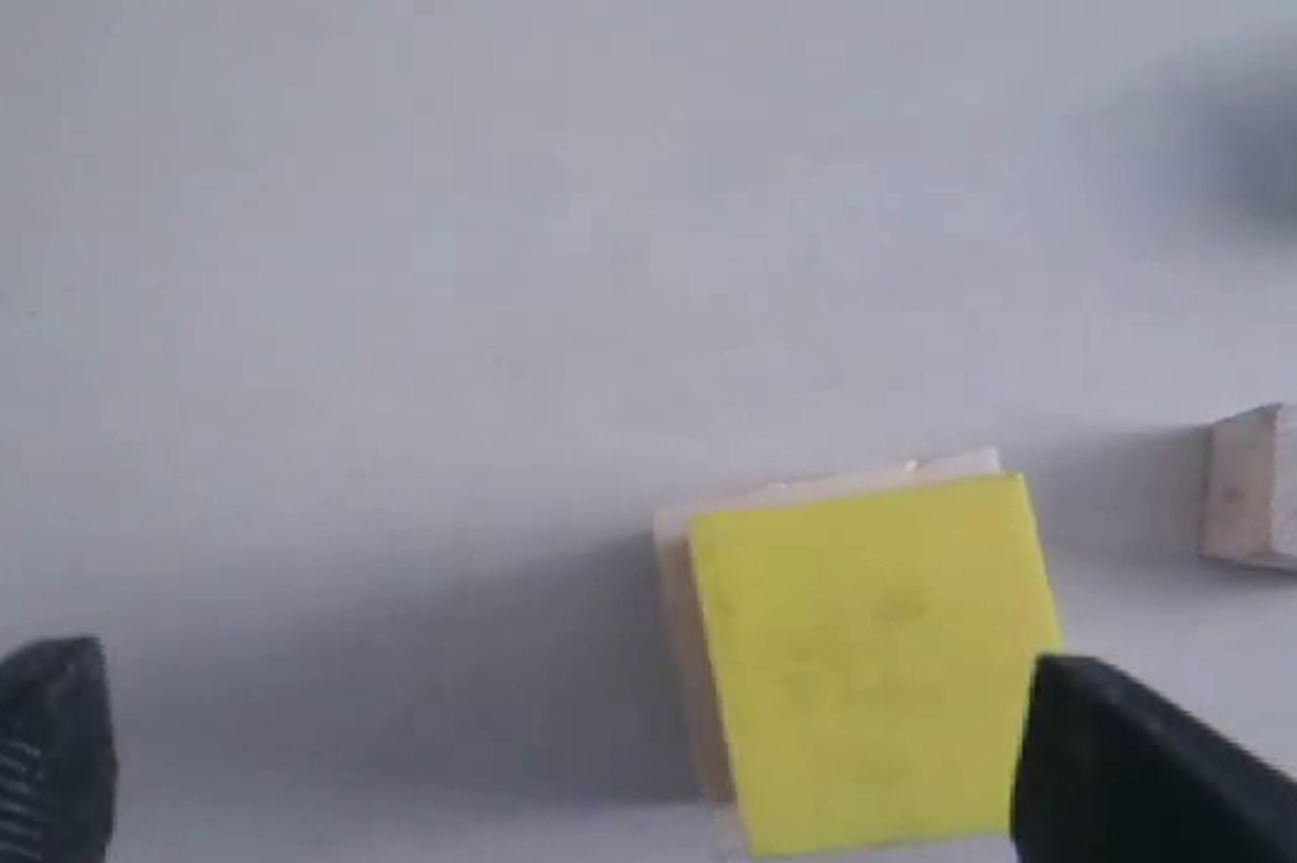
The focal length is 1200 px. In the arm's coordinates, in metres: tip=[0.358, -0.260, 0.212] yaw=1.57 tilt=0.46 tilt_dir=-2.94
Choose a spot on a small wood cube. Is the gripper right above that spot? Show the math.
Small wood cube: pixel (1283, 462)
Going straight down, the gripper lands at: (649, 596)
Error right in the image ≈ 0.158 m
Error up in the image ≈ 0.037 m
Image right, in the arm's axes = (cos(yaw), sin(yaw)) = (cos(1.57), sin(1.57)) = (0.001, 1.000)
Image up, in the arm's axes = (-sin(yaw), cos(yaw)) = (-1.000, 0.001)
Move = error right * image right + error up * image up = 0.158 * (0.001, 1.000) + 0.037 * (-1.000, 0.001) = (-0.037, 0.158) m
New position = tip + move = (0.358, -0.260) + (-0.037, 0.158) = (0.321, -0.102) m
Length of the move = sqrt((-0.037)^2 + 0.158^2) = 0.162 m
Lined up (within 0.02 m)? 0.162 >= 0.02, so no
